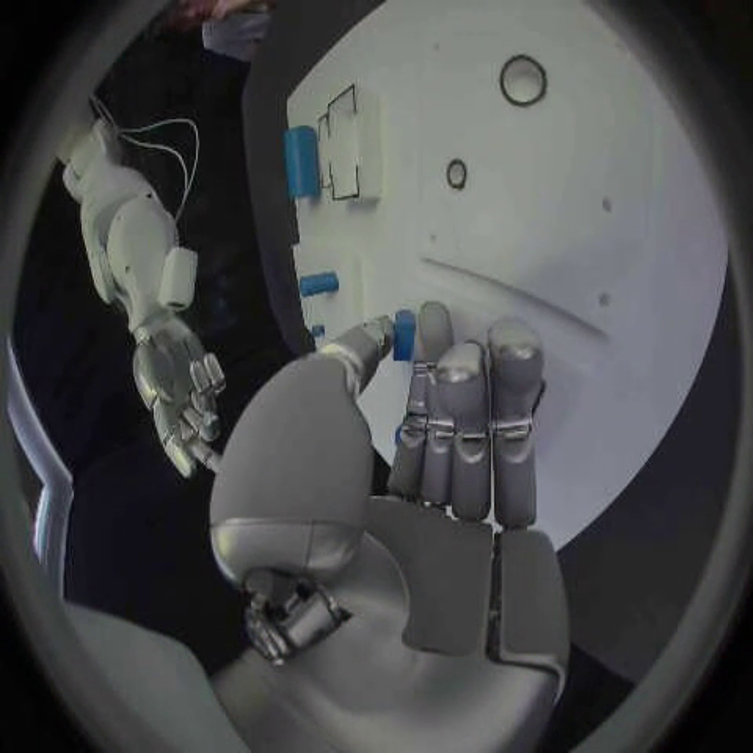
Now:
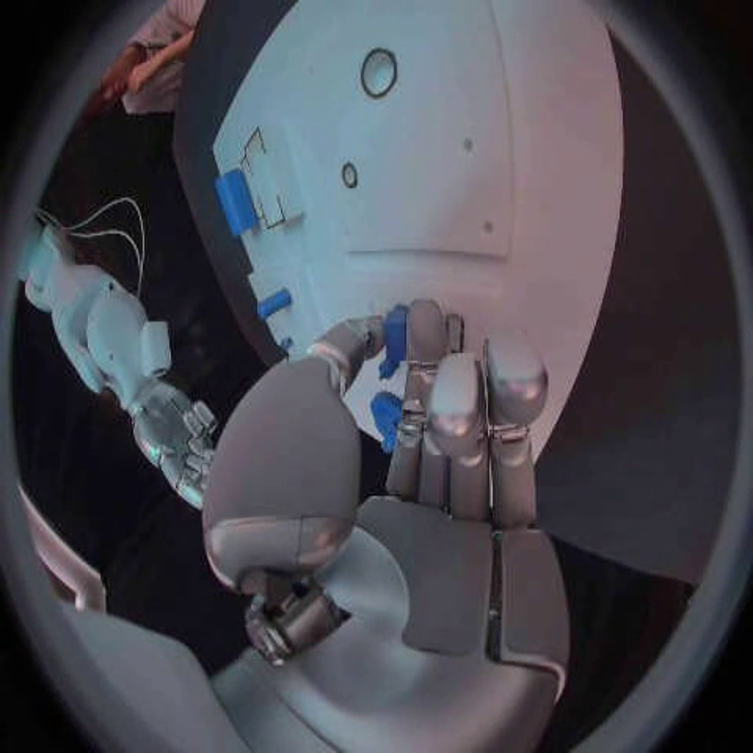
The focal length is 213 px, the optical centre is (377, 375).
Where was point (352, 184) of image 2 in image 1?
[456, 184]
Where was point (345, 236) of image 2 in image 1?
[430, 239]
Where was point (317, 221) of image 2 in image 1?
[395, 212]
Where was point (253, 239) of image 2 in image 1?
[309, 208]
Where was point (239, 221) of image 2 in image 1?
[299, 184]
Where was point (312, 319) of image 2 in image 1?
[355, 315]
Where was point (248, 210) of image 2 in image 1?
[312, 176]
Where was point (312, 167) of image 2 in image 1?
[407, 149]
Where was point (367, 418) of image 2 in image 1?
[387, 440]
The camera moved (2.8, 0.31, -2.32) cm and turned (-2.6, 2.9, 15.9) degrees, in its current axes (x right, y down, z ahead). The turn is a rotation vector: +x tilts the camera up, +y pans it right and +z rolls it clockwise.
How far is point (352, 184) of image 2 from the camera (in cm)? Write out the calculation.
Same point in image 1: (456, 184)
Lens distortion: too large to triangulate
Depth ≈ 10.9 cm
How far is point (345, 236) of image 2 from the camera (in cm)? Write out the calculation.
Same point in image 1: (430, 239)
Lens distortion: too large to triangulate
Depth ≈ 13.5 cm
